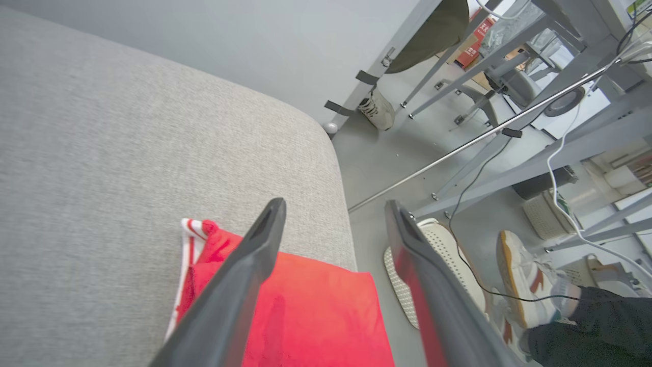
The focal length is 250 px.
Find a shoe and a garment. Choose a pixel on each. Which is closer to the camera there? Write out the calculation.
Shoe: pixel (374, 107), depth ≈ 111.6 cm
Garment: pixel (553, 339), depth ≈ 48.2 cm
Depths: 48.2 < 111.6
Closer to the camera: garment
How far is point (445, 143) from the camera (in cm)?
153.5
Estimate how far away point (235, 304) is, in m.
0.065
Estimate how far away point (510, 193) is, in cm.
152.3
